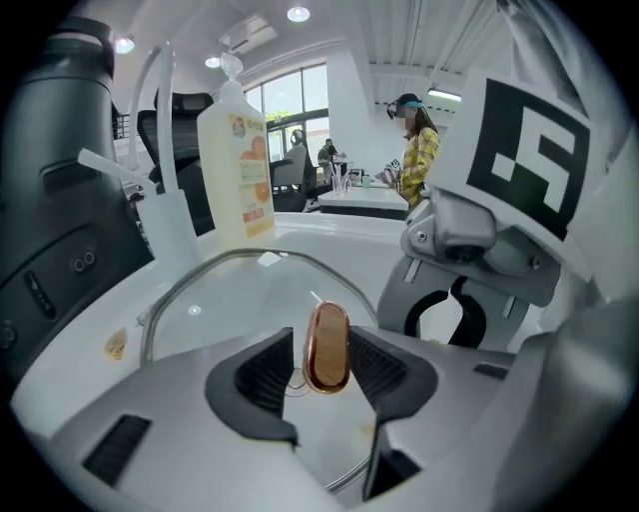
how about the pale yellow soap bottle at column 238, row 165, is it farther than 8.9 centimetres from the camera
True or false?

True

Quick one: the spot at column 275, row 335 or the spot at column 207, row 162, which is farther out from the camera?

The spot at column 207, row 162

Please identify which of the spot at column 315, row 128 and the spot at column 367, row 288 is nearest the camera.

The spot at column 367, row 288

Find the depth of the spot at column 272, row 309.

About 25.2 centimetres

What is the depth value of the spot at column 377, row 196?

About 71.7 centimetres

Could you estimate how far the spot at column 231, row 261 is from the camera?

About 20.2 centimetres

